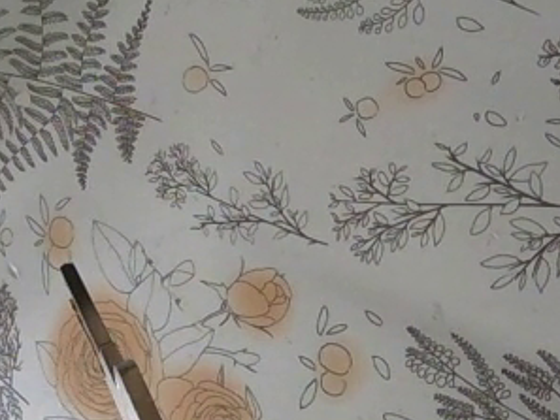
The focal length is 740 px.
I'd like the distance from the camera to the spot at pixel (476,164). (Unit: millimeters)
The spot at pixel (476,164) appears at a camera distance of 180 millimeters.
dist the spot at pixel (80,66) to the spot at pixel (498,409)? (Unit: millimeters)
The Euclidean distance from the spot at pixel (80,66) to the spot at pixel (498,409) measures 156 millimeters.
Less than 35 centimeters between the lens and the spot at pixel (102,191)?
Yes.
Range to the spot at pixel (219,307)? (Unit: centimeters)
Relative to the camera, the spot at pixel (219,307) sits at a depth of 20.6 centimeters.
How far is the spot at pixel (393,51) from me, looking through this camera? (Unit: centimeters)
From where the picture was taken, the spot at pixel (393,51) is about 18.9 centimeters away.
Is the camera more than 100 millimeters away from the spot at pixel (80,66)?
Yes.
